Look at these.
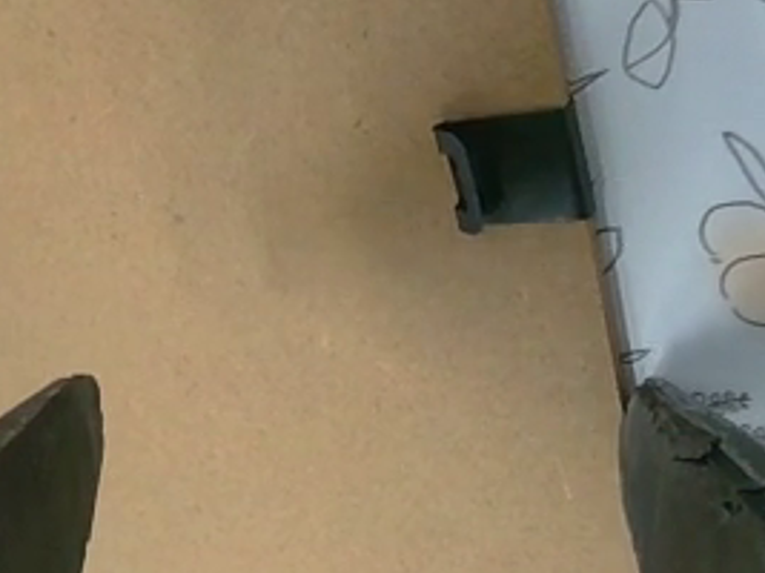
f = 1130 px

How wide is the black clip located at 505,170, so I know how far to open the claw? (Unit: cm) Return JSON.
{"answer_cm": 1.8}
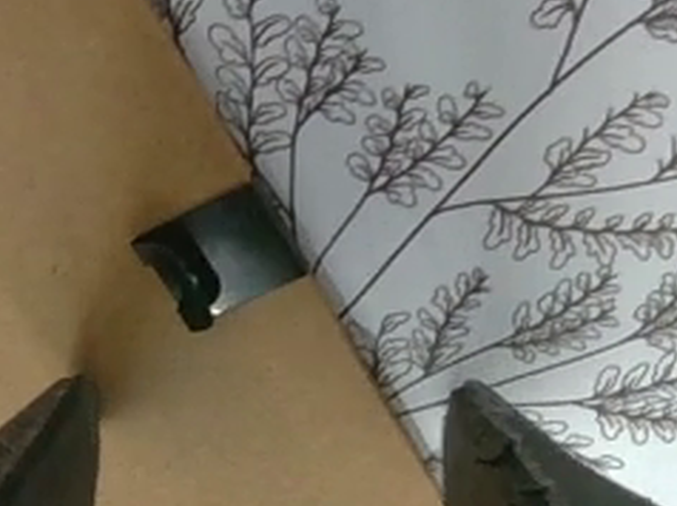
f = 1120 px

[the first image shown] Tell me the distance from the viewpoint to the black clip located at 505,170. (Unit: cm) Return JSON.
{"answer_cm": 14.4}
